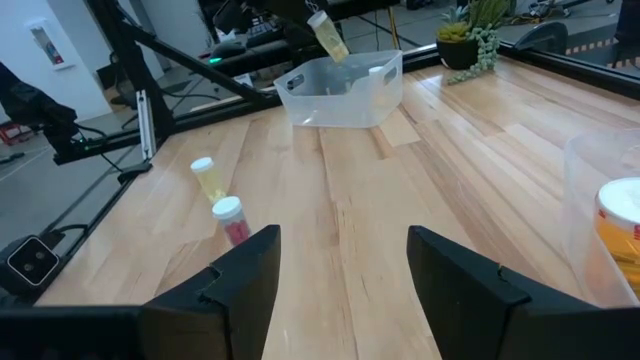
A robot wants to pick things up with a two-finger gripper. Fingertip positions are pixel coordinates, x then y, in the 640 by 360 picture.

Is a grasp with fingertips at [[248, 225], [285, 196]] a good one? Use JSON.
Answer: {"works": false, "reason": "finger_hits_object"}

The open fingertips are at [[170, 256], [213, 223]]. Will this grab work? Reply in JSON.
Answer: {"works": false, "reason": "misses"}

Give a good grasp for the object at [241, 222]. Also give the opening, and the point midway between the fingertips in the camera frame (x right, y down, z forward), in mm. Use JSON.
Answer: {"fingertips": [[214, 241], [260, 218]], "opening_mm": 48, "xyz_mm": [-77, 46, 310]}

